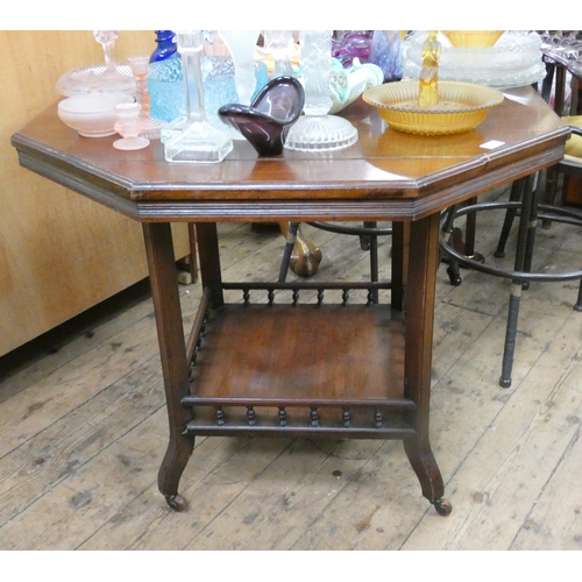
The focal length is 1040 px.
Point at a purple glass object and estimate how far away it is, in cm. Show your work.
Location: (268, 114)
Opposite edges: (243, 135), (302, 85)
Span in the image = sqrt((302 - 243)**2 + (135 - 85)**2) = 77 px
Physical span ~ 11.4 cm
Distance from the camera = focal length * physical span / span in the image = 1040 * 11.4 / 77 = 154.0 cm
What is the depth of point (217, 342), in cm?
193.1
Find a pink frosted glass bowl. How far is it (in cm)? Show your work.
Location: (92, 113)
Opposite edges: (59, 118), (133, 100)
Span in the image = sqrt((133 - 59)**2 + (118 - 100)**2) = 76 px
Physical span ~ 12.0 cm
Distance from the camera = focal length * physical span / span in the image = 1040 * 12.0 / 76 = 164.2 cm
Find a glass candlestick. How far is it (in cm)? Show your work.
Location: (196, 120)
Opposite edges: (189, 30), (198, 161)
Span in the image = sqrt((198 - 189)**2 + (161 - 30)**2) = 131 px
Physical span ~ 19.4 cm
Distance from the camera = focal length * physical span / span in the image = 1040 * 19.4 / 131 = 154.0 cm
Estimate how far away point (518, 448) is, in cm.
196.1
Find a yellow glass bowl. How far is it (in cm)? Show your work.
Location: (437, 116)
Opposite edges: (363, 99), (498, 104)
Span in the image = sqrt((498 - 363)**2 + (104 - 99)**2) = 135 px
Physical span ~ 20.9 cm
Distance from the camera = focal length * physical span / span in the image = 1040 * 20.9 / 135 = 161.0 cm
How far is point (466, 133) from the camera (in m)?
1.610
